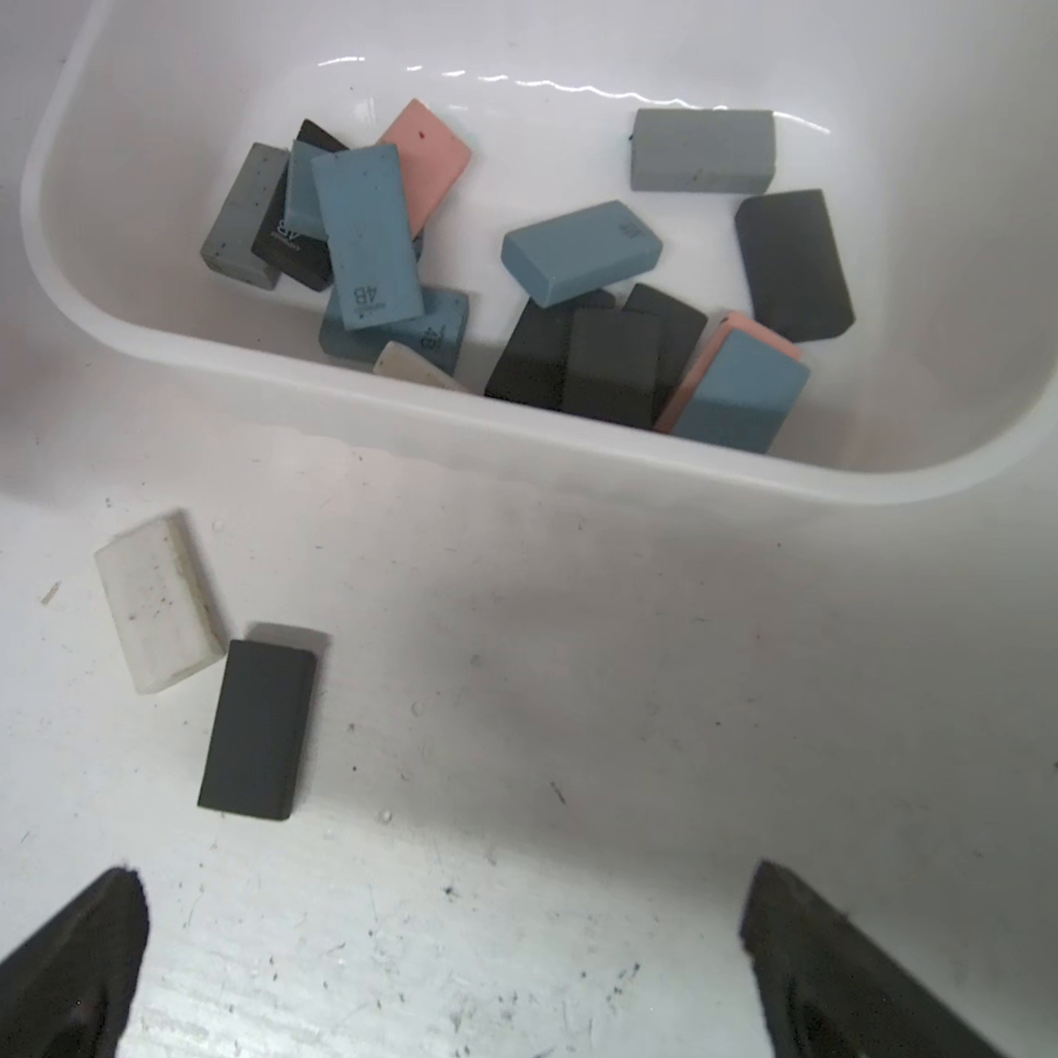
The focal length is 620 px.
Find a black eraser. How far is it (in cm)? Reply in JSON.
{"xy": [250, 761], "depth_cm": 17.3}
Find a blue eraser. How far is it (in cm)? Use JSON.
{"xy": [595, 247], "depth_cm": 19.1}
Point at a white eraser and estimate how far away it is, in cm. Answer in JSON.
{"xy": [158, 604], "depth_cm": 18.6}
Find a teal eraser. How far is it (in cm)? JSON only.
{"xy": [355, 174], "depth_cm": 17.9}
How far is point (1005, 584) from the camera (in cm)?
17.8
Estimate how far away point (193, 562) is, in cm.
19.9
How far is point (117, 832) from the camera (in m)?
0.182
